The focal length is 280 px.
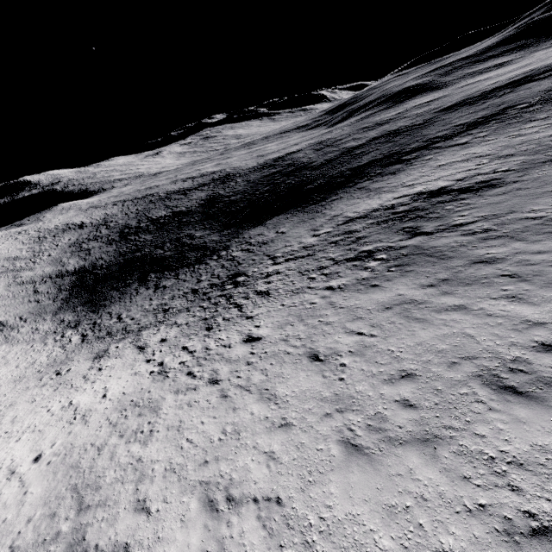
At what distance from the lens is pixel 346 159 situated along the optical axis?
47.2m

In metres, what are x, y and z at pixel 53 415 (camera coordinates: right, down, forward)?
(-13.61, 8.50, 16.84)

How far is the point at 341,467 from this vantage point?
6.91 meters

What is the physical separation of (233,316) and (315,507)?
14191 mm

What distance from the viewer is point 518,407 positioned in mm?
6527

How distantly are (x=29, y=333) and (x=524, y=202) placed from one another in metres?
57.1

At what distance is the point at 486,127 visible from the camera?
31.5 metres

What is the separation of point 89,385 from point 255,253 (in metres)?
19.8

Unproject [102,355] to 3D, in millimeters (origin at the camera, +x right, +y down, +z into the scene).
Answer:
(-15654, 7186, 24859)

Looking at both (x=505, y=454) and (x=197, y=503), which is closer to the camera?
(x=505, y=454)

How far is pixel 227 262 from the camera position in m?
34.5

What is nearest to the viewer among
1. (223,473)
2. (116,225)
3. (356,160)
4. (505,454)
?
(505,454)

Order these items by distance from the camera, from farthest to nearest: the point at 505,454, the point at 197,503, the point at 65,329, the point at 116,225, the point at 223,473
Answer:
the point at 116,225
the point at 65,329
the point at 223,473
the point at 197,503
the point at 505,454

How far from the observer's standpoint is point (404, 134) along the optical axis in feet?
149

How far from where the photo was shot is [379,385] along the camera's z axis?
8.76 metres

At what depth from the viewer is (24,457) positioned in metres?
13.2

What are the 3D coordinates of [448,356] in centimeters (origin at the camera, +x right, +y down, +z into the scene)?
(542, 253, 866)

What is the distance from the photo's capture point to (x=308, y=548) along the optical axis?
566cm

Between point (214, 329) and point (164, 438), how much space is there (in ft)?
28.8

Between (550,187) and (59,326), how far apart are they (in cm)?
5443

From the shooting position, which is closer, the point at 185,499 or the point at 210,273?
the point at 185,499

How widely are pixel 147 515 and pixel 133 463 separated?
2.68 m

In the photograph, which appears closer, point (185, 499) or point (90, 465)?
point (185, 499)
